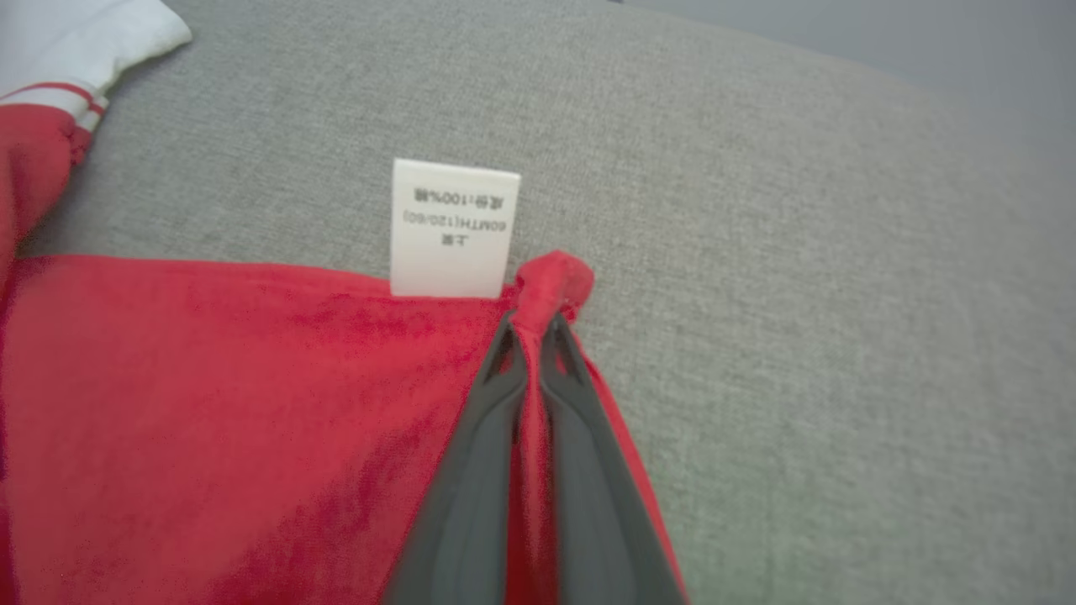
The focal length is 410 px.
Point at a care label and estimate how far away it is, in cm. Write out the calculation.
Location: (453, 228)
Edge pixels: (390, 226), (512, 232)
Apparent size = sqrt((512 - 390)^2 + (232 - 226)^2) = 122 px
Real size ≈ 2.5 cm
Distance = focal length * real size / apparent size = 410 * 2.5 / 122 = 8.4 cm
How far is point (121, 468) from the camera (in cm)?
8.0
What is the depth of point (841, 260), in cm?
12.1
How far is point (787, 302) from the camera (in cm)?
11.2
